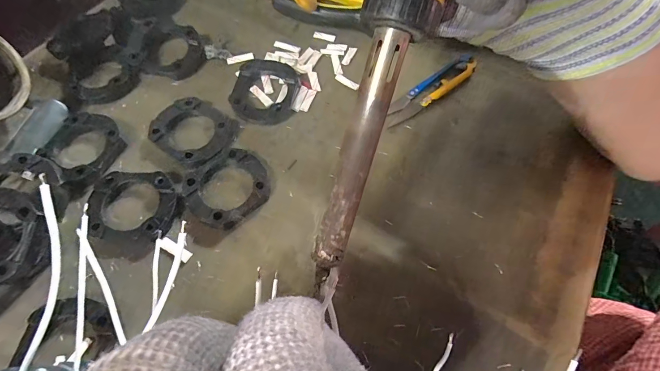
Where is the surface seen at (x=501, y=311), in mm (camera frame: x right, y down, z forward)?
(107, 79, 212)

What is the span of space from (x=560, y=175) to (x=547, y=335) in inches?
4.68

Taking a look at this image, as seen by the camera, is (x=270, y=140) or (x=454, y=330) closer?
(x=454, y=330)

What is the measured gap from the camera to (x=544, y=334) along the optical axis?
0.678 feet

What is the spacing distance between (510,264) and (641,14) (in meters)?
0.150

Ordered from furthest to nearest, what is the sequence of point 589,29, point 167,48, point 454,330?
point 167,48 → point 454,330 → point 589,29

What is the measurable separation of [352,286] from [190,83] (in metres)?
0.215

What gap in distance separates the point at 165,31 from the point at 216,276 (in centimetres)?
21.8

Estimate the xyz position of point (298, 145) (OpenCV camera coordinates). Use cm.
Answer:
(-2.4, -3.1, 26.4)

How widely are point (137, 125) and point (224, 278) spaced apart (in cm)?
14.4

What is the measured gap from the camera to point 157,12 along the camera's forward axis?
0.314m

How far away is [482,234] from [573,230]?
0.067 meters

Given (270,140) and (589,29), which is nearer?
(589,29)

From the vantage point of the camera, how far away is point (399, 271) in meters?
0.220

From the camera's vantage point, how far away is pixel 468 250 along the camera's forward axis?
0.227 meters

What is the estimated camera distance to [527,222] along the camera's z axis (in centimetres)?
23.8

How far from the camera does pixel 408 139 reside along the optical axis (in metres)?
0.269

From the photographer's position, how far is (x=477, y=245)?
23.0 centimetres

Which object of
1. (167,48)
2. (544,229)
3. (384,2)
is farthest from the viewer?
(167,48)

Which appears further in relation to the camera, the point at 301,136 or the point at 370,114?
the point at 301,136

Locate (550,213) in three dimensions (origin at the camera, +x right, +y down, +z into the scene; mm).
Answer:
(159, 20, 244)

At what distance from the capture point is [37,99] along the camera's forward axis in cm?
26.2

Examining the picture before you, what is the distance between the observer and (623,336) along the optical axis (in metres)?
0.314
